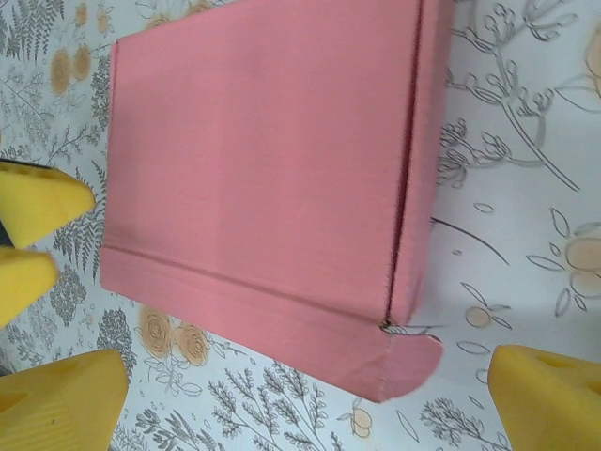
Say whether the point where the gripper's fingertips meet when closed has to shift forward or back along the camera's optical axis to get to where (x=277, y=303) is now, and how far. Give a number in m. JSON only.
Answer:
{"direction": "forward", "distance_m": 0.060}

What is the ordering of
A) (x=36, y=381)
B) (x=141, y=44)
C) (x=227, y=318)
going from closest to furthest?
(x=36, y=381), (x=227, y=318), (x=141, y=44)

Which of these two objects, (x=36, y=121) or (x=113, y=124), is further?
(x=36, y=121)

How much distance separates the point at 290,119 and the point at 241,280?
7.4 centimetres

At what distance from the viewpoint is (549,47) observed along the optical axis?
123 mm

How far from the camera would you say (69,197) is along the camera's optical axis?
0.23 meters

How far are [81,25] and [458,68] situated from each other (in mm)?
316

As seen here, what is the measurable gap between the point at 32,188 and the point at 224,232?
0.14 m

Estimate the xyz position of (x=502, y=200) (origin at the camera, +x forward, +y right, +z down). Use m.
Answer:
(0.133, 0.073, -0.009)

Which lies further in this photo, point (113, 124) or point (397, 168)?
point (113, 124)

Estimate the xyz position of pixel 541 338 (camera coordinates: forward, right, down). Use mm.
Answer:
(128, 84, 40)

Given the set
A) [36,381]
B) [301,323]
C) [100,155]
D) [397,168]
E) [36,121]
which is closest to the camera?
[36,381]

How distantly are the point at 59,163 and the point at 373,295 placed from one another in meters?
0.34

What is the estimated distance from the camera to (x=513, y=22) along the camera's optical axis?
0.13 metres

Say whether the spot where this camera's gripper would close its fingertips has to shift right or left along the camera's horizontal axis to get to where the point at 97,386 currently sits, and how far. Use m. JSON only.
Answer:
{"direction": "left", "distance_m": 0.048}

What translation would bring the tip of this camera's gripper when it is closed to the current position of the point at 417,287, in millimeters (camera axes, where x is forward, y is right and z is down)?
(46, 42, -12)

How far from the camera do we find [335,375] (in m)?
0.14

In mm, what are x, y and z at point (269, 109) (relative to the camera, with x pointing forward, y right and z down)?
(156, -15, -49)

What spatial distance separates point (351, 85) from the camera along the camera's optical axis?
0.436ft

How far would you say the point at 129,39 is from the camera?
21.6cm

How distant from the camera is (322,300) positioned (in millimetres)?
142

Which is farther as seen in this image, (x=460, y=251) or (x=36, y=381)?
(x=460, y=251)

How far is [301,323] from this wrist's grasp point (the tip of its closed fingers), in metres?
0.05

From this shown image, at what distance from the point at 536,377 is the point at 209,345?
0.621 ft

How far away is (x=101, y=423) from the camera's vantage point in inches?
3.31

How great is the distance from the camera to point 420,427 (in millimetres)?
153

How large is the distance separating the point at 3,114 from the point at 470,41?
1.623ft
